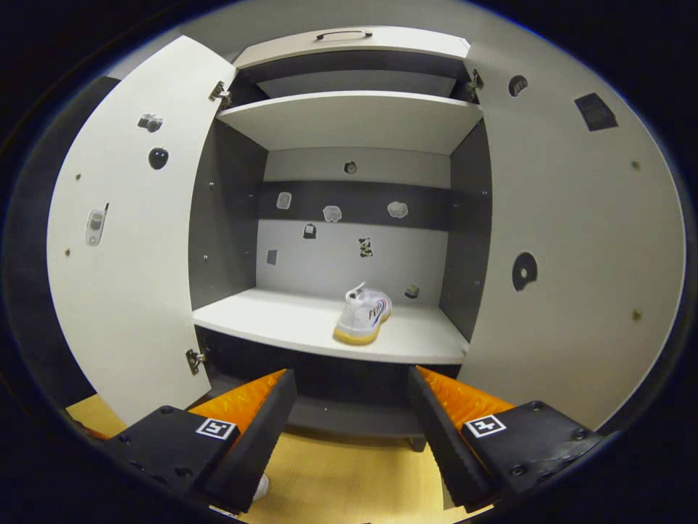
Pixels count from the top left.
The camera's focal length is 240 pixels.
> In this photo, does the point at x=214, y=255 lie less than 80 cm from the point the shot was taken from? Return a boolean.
true
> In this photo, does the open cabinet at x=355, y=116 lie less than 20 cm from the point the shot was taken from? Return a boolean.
false
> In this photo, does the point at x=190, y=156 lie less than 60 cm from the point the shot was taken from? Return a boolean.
true
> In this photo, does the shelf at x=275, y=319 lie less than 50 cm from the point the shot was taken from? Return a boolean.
true
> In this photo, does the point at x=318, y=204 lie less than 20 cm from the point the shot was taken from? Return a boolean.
false
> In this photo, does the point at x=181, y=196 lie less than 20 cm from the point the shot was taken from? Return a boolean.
false
